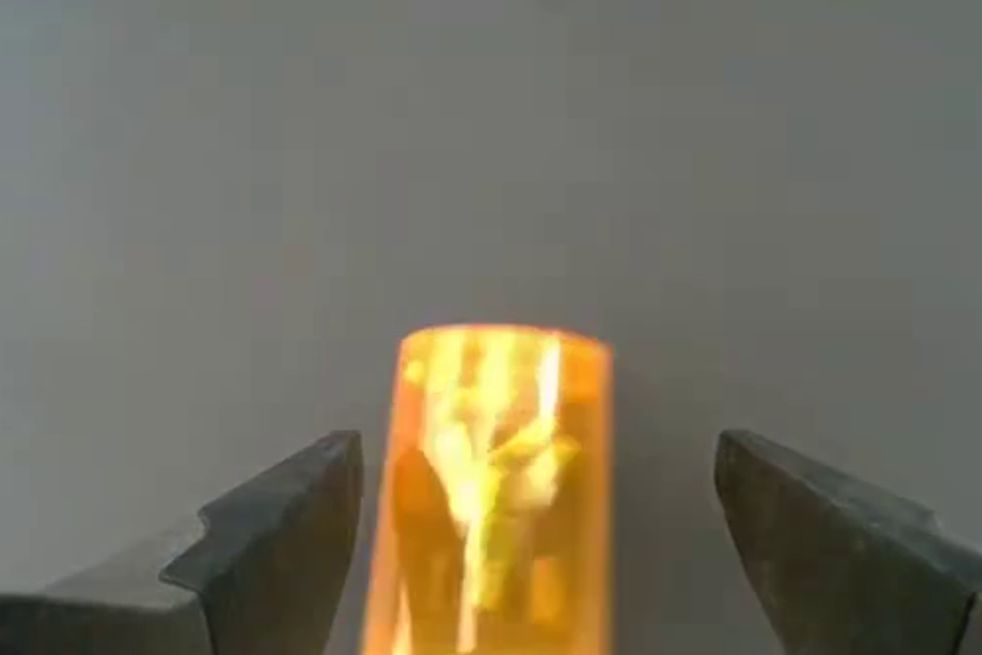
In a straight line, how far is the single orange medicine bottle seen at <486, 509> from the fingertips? approx 0.7 in
